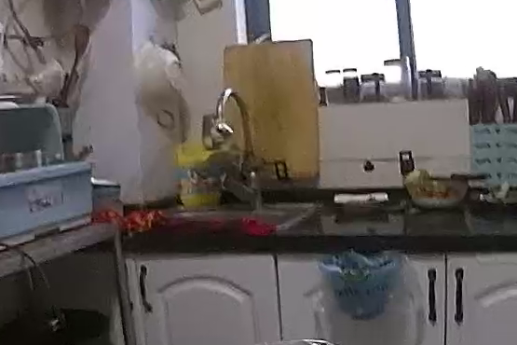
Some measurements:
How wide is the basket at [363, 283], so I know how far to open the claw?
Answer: 144 millimeters
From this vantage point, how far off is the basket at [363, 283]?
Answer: 1218 millimeters
